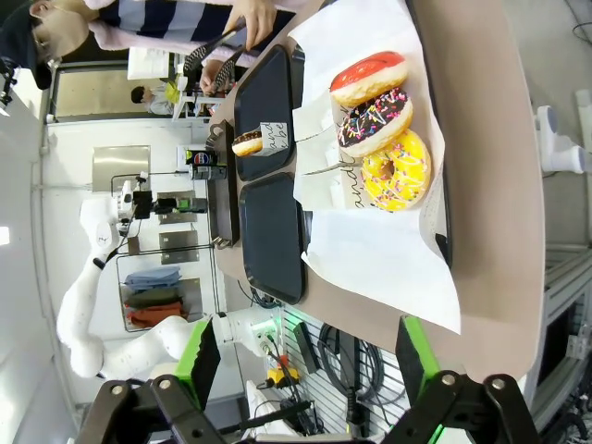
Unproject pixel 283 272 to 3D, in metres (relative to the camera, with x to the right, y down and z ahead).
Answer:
(-0.034, 0.088, 0.675)

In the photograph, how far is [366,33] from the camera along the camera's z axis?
1.250 ft

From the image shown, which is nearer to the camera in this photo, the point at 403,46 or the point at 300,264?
the point at 403,46

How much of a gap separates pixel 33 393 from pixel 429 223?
3569 millimetres

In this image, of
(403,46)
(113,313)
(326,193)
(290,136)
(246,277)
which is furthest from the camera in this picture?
(113,313)

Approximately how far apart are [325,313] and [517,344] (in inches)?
13.63

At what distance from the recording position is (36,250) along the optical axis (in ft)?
9.53

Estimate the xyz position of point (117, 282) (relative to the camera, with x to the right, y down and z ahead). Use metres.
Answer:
(-2.148, 0.628, 3.501)

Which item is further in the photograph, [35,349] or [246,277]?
[35,349]

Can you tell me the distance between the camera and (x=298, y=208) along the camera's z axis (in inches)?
23.60

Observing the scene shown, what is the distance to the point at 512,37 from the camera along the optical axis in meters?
0.23

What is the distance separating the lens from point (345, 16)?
402 mm

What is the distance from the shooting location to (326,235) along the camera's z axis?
485mm

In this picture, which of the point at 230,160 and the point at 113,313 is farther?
the point at 113,313

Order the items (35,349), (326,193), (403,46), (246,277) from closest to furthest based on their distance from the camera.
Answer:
1. (403,46)
2. (326,193)
3. (246,277)
4. (35,349)

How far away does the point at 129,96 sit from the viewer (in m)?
3.83

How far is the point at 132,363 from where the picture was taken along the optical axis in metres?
0.91

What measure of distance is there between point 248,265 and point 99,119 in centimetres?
372.5

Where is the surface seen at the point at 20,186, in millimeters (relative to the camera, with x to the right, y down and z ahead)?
(-2880, -438, 2583)

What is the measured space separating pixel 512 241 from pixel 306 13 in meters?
0.51

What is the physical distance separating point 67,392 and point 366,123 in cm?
436.8

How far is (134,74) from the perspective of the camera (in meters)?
2.78

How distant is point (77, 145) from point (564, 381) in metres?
4.50
